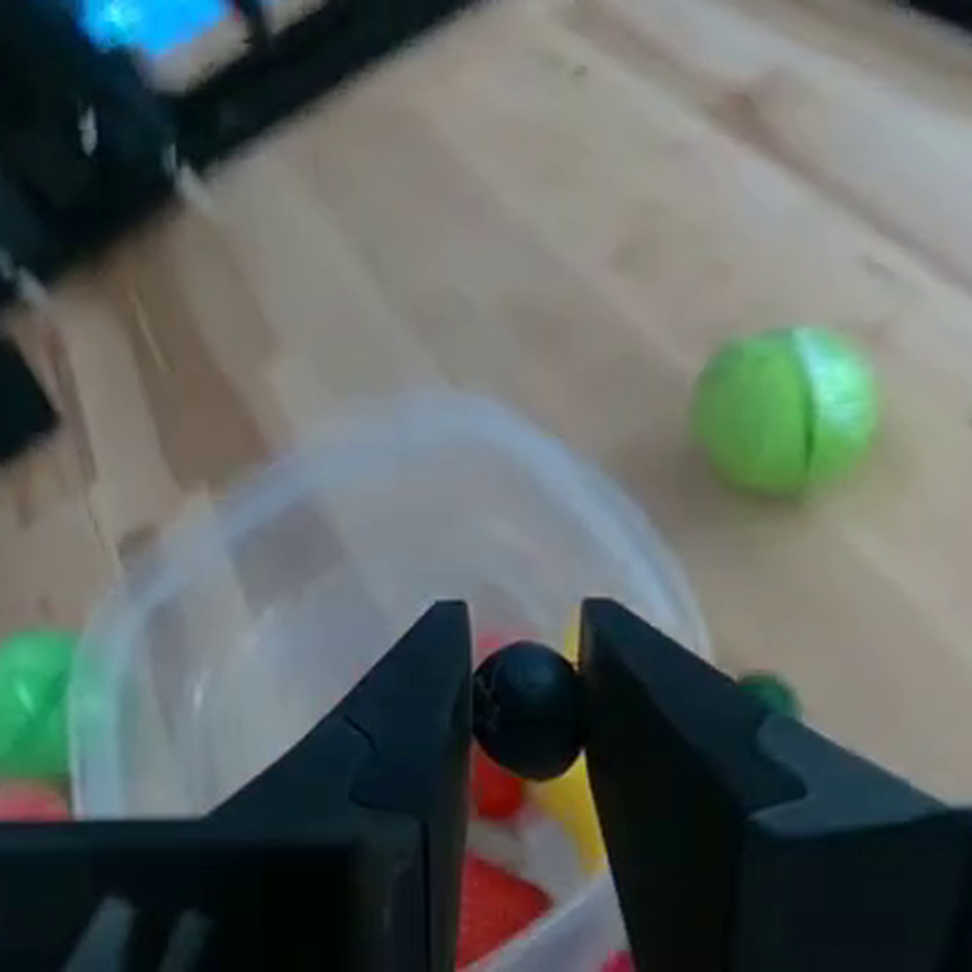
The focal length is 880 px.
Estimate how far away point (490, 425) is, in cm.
33.6
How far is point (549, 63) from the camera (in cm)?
46.7
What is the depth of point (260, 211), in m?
0.478
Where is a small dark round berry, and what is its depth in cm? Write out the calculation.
Position in the image: (527, 692)
Edge pixels: (527, 643), (527, 776)
Size in pixels = 776 - 643 = 133 px
True size ≈ 1.5 cm
Depth = focal length · true size / size in pixels = 880 · 1.5 / 133 = 9.9 cm
